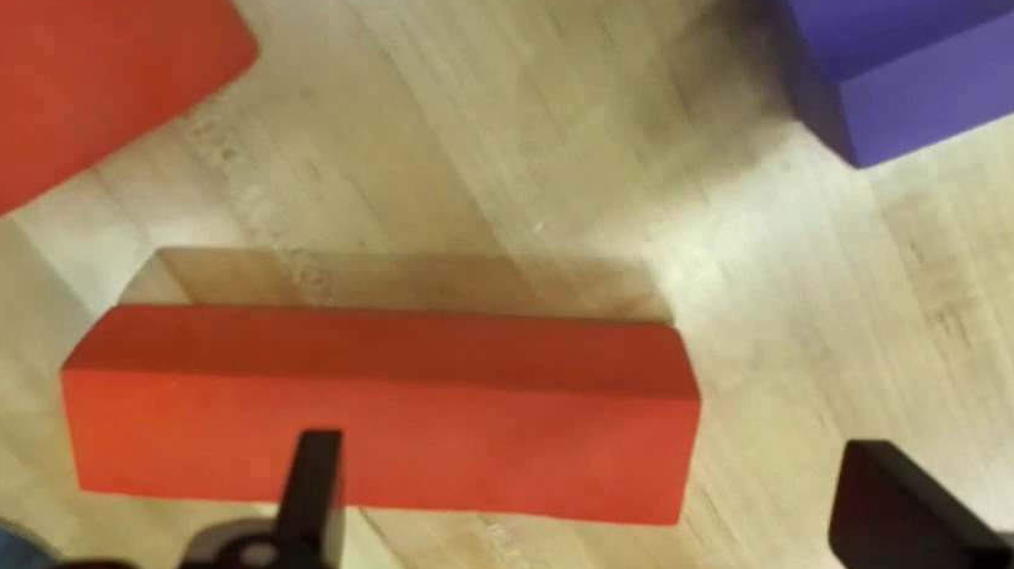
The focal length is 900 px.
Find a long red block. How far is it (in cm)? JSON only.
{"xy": [506, 413], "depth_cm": 20.2}
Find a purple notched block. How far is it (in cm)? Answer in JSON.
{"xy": [921, 39], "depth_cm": 16.2}
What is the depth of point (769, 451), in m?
0.248
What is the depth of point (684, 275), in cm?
22.6
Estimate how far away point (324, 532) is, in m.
0.125
